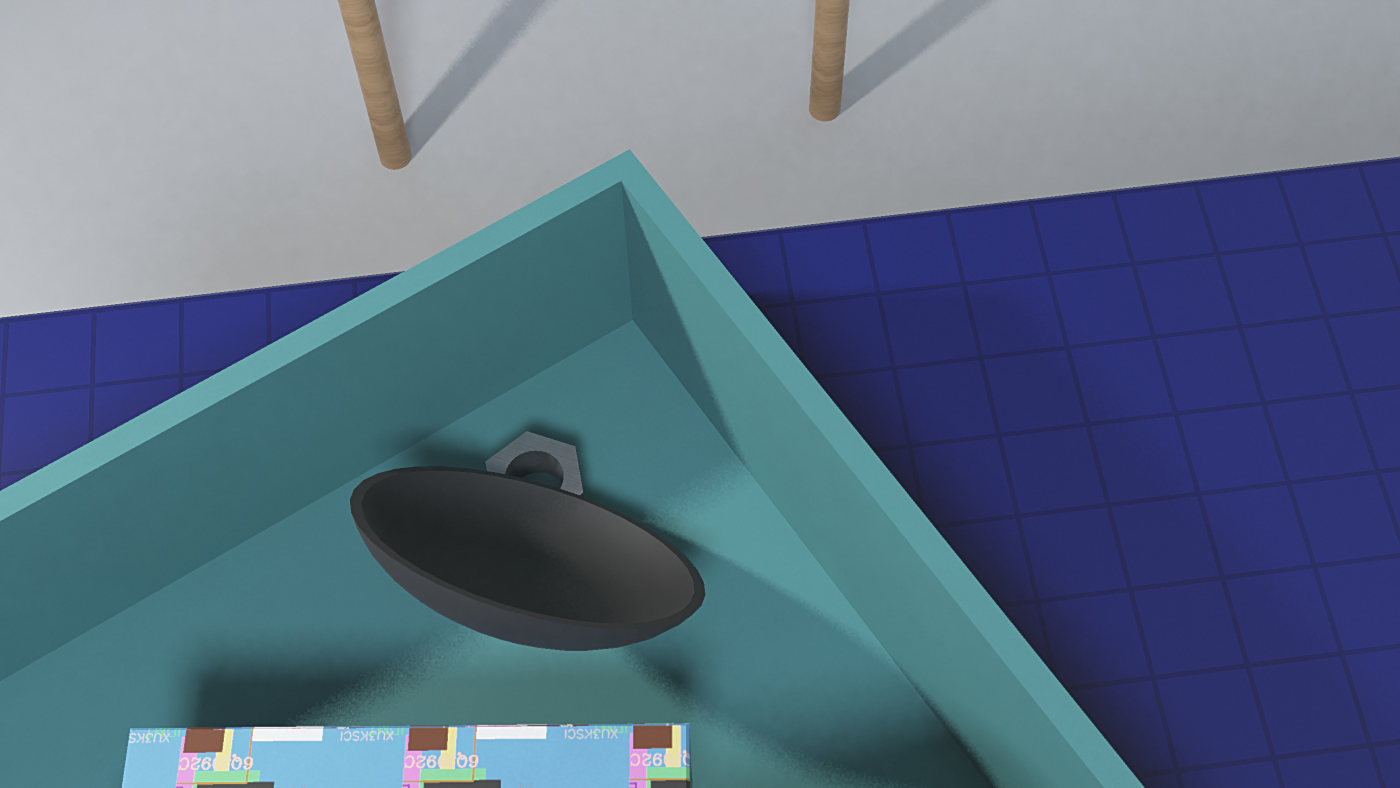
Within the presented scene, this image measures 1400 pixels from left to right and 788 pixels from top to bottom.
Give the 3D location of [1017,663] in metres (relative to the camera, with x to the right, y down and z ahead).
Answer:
(0.074, 0.063, 0.451)

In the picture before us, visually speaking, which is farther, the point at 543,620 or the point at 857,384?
the point at 857,384

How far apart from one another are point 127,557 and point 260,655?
0.045 meters

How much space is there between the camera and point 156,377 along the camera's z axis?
1.897 ft

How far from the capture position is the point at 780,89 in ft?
5.643

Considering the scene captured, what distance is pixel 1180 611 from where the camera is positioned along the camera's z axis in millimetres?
538

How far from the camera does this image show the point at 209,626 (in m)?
0.536

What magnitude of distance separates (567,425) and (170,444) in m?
0.122

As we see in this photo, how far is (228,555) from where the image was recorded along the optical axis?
21.51 inches

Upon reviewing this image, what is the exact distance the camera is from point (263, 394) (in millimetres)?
498

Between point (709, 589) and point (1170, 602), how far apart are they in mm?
129

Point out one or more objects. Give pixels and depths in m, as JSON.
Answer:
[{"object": "bowl", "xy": [524, 558], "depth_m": 0.521}]

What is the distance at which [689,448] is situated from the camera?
1.841ft

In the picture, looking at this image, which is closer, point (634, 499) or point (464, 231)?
point (634, 499)

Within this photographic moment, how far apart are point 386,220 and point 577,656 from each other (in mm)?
1172

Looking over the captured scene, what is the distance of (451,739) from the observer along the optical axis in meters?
0.465

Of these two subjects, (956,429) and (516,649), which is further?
(956,429)

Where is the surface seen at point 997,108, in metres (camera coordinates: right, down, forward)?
(0.263, -0.252, 1.707)
